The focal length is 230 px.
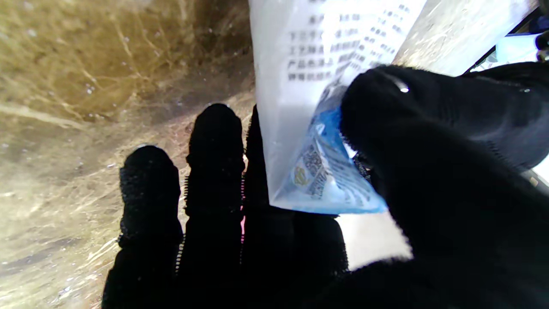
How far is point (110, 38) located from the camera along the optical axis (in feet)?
0.224

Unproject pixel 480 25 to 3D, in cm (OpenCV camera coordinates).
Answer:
(28.3, -17.0, 30.5)

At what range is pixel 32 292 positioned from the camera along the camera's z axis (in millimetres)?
169

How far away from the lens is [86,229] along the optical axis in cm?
14.4

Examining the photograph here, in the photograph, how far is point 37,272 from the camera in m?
0.151

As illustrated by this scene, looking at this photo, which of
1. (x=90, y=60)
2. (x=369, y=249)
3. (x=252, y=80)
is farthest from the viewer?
(x=369, y=249)

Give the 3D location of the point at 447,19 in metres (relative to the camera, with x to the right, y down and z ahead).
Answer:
(0.169, -0.126, 0.216)

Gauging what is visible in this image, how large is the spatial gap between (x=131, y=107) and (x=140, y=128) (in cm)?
1.4

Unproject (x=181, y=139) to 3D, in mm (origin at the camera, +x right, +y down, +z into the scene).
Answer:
(-46, -8, 127)

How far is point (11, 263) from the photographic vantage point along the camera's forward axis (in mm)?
126

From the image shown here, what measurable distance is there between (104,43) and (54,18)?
0.041 feet

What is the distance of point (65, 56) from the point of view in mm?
65

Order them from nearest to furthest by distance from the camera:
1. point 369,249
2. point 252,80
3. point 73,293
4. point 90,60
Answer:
point 90,60 → point 252,80 → point 73,293 → point 369,249

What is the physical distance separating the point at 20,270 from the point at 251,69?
180 millimetres

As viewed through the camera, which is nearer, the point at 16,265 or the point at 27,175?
the point at 27,175

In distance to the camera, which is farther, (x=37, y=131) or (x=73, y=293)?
(x=73, y=293)

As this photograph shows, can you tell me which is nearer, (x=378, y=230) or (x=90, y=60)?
(x=90, y=60)

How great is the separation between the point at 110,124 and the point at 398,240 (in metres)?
0.780

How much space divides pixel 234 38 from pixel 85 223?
0.446ft

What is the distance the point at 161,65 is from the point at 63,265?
6.83 inches

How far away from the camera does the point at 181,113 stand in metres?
0.112

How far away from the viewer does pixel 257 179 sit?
4.02 inches

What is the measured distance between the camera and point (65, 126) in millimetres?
82
